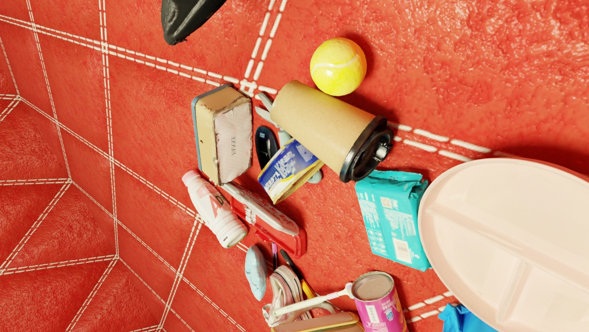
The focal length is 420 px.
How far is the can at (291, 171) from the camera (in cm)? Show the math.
Opposite edges: (265, 191), (309, 150)
True size parallel to the image plane ≈ 8.8 cm
Size in the image = √((309 − 265)² + (191 − 150)²) = 60 px
Depth = focal length × true size ÷ size in the image = 420 × 8.8 ÷ 60 = 61.6 cm
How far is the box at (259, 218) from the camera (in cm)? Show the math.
Opposite edges: (220, 187), (305, 249)
True size parallel to the image plane ≈ 20.5 cm
Size in the image = √((305 − 220)² + (249 − 187)²) = 105 px
Depth = focal length × true size ÷ size in the image = 420 × 20.5 ÷ 105 = 82.0 cm
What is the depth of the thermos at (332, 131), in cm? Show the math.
Opposite edges: (286, 83), (378, 164)
True size parallel to the image plane ≈ 15.1 cm
Size in the image = √((378 − 286)² + (164 − 83)²) = 123 px
Depth = focal length × true size ÷ size in the image = 420 × 15.1 ÷ 123 = 51.6 cm
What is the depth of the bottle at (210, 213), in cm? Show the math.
Opposite edges: (186, 172), (238, 242)
True size parallel to the image plane ≈ 19.9 cm
Size in the image = √((238 − 186)² + (242 − 172)²) = 87 px
Depth = focal length × true size ÷ size in the image = 420 × 19.9 ÷ 87 = 96.1 cm
